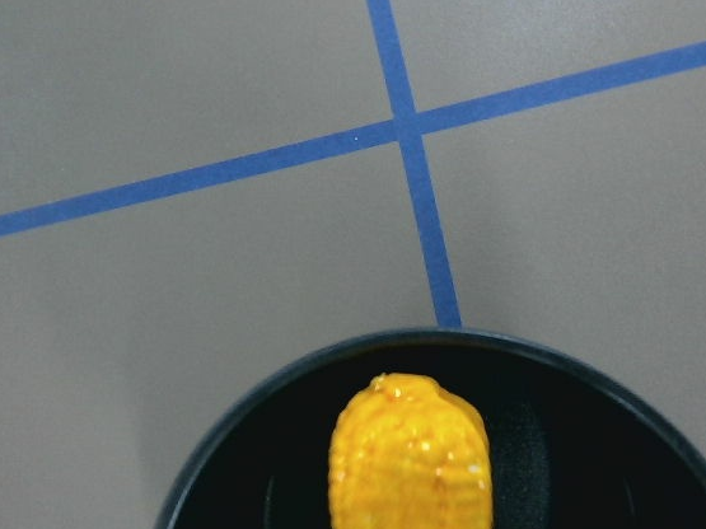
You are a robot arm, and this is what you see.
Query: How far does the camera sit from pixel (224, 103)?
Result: Maybe 27.1 cm.
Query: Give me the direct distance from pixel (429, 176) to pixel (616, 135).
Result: They're about 7.9 cm apart.
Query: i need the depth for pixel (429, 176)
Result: Estimated at 25.5 cm.
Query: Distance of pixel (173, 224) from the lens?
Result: 27.1 cm or so.
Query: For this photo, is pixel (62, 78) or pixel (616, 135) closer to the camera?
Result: Looks like pixel (616, 135).
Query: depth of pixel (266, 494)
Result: Around 24.5 cm.
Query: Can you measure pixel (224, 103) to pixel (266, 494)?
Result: About 17.4 cm, straight-line.
